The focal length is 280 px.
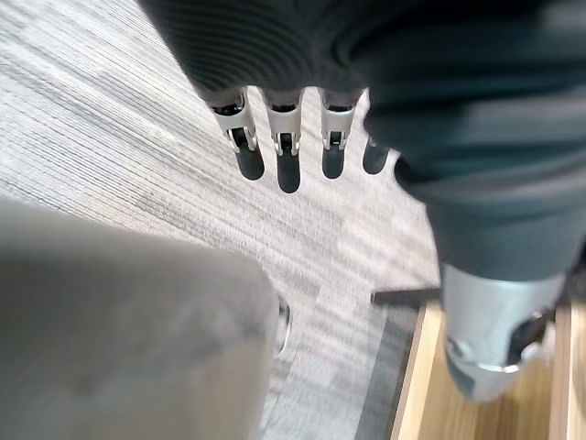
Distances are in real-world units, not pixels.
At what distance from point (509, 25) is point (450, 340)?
68 millimetres

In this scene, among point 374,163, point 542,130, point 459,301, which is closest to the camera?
point 542,130

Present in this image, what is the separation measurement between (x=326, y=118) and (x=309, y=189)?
341mm

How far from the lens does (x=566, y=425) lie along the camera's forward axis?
198 millimetres

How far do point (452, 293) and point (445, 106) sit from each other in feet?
0.14

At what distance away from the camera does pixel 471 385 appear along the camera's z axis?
77 millimetres

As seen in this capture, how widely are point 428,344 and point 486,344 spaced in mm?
342

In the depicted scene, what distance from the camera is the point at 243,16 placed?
5.5cm

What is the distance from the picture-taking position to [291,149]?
149 mm

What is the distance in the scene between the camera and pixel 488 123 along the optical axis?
0.04 m

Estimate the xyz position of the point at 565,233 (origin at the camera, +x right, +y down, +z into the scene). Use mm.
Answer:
(49, 1, 51)

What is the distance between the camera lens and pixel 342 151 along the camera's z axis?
6.46 inches

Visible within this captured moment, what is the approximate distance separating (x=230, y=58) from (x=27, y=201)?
0.38 meters

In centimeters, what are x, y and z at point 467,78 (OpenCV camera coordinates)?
(2.7, -2.4, 4.4)

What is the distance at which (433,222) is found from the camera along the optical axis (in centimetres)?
6.2

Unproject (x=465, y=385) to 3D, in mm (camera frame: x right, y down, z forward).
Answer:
(47, 45, 79)

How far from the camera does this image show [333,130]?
0.469 ft

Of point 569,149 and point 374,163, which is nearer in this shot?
point 569,149

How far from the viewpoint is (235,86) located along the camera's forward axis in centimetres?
8.5

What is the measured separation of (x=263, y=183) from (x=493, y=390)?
0.40 metres

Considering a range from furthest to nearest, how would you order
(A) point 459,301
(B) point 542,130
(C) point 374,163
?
(C) point 374,163
(A) point 459,301
(B) point 542,130

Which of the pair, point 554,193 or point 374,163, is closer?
point 554,193
